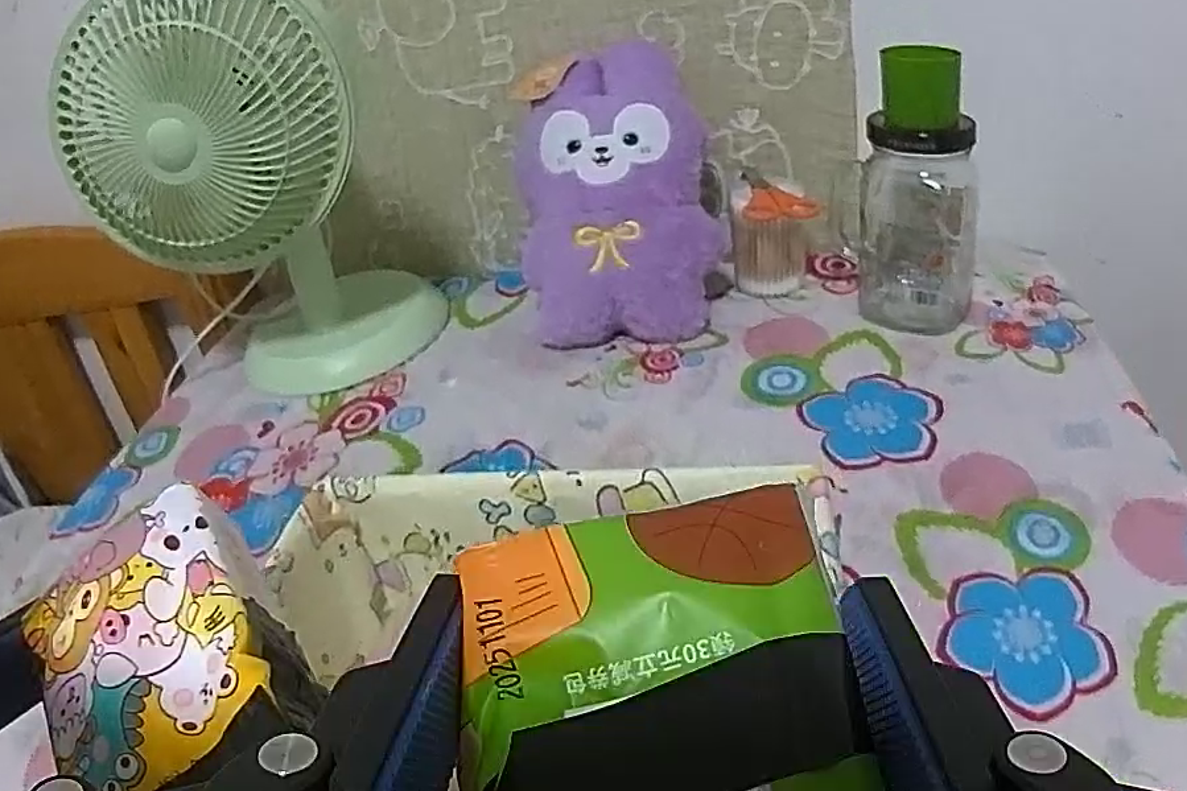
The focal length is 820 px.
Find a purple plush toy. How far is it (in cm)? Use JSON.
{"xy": [619, 190], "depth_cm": 52.7}
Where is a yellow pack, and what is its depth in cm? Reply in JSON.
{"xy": [152, 659], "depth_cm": 10.8}
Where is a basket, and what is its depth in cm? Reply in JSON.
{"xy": [402, 527], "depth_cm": 29.8}
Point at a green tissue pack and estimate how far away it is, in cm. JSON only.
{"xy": [667, 674], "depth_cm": 9.6}
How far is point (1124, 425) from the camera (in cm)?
42.1
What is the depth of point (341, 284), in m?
0.65
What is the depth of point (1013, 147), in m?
0.59
